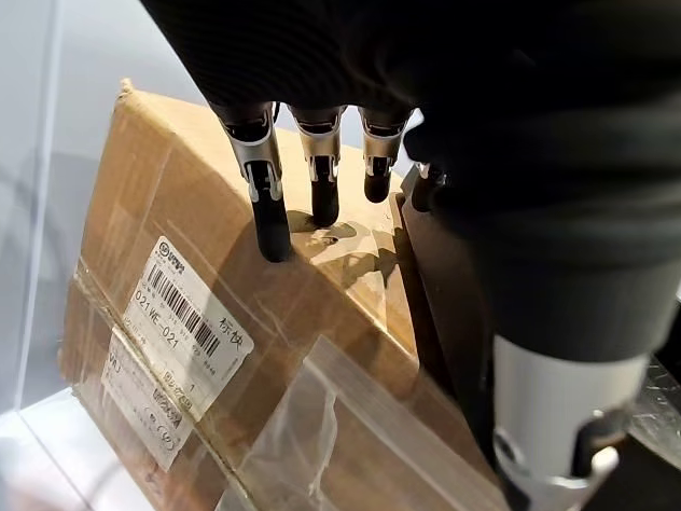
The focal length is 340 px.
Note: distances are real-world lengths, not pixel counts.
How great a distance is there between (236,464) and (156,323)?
9.5 centimetres

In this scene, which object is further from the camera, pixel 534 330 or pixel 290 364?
pixel 290 364

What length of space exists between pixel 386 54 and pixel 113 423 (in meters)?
0.29

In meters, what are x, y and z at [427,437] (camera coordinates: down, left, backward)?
(0.070, -0.034, -0.127)

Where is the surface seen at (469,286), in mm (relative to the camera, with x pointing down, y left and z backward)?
(11, -48, -124)

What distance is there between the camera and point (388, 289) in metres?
0.16

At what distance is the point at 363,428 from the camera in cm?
14.0

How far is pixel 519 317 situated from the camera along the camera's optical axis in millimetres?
58

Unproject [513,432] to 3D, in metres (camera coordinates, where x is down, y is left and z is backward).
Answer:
(0.035, -0.034, -0.065)

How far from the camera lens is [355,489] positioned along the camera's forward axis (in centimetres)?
14.6

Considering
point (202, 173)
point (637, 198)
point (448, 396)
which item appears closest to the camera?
point (637, 198)

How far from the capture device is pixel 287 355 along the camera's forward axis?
15.6 centimetres

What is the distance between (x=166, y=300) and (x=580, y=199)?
0.21 meters

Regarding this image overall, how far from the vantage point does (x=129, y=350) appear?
21.8 centimetres

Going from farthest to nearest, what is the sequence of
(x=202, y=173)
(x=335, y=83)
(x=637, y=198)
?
(x=202, y=173)
(x=335, y=83)
(x=637, y=198)

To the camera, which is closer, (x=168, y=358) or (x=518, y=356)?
(x=518, y=356)

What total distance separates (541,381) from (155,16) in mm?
106

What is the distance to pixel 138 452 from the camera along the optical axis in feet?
0.75

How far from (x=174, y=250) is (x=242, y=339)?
65mm

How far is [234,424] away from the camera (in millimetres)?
178

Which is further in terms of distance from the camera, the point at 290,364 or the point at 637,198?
the point at 290,364

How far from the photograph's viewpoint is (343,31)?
0.07m

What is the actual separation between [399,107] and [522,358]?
7.9cm
